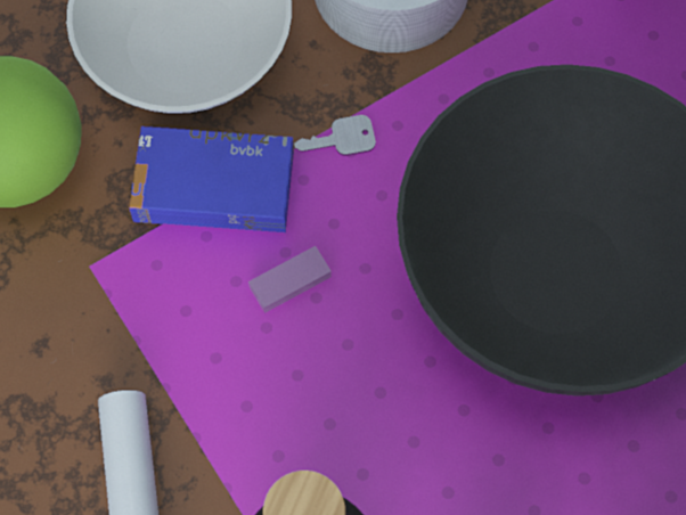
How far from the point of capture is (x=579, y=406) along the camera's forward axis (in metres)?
0.803

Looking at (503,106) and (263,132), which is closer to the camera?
(503,106)

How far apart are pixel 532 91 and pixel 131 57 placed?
0.792 ft

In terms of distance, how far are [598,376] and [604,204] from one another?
11.1 centimetres

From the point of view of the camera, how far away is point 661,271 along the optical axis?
2.681 feet

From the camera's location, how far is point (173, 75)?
87.5 centimetres

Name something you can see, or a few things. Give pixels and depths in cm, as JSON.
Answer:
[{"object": "bowl", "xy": [179, 15], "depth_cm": 89.0}, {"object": "box", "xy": [212, 179], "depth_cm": 82.9}, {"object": "key", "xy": [344, 137], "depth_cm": 85.9}, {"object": "block", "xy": [290, 279], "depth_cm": 82.0}]

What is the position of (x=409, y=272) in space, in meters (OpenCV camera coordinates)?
(0.034, 0.008, 0.751)

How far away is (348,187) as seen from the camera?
33.49 inches

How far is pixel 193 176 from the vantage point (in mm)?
830

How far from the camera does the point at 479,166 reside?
82.7cm

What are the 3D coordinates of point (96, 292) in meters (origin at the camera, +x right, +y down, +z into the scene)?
(-0.138, 0.019, 0.828)

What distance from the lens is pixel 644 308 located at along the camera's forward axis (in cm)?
81.3

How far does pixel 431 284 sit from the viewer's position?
792 mm

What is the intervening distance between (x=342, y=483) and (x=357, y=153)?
193 mm

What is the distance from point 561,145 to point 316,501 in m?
0.349
